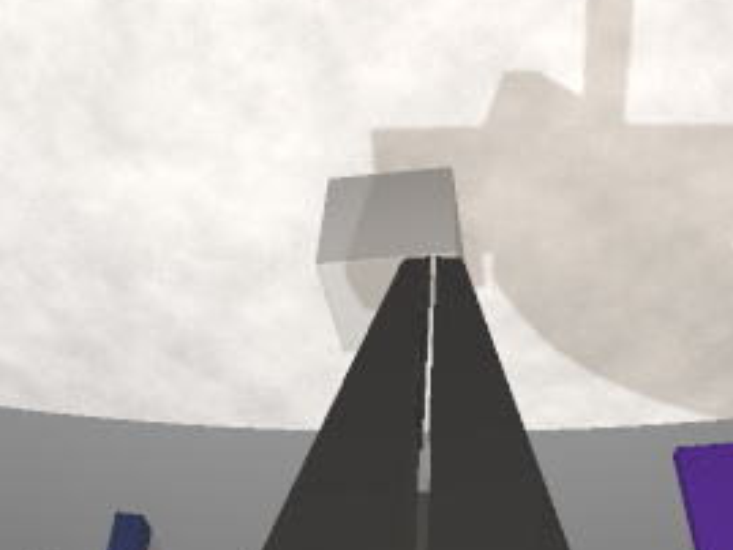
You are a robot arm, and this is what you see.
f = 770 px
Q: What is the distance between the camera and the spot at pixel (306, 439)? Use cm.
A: 156.9 centimeters
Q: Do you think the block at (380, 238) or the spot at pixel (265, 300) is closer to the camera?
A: The block at (380, 238)
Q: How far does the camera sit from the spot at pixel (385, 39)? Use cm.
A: 25.0 centimeters
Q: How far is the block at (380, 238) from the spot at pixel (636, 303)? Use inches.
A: 5.5 inches
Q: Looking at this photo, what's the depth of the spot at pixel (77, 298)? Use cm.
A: 35.6 centimeters
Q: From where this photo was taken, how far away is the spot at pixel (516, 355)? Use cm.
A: 36.5 centimeters
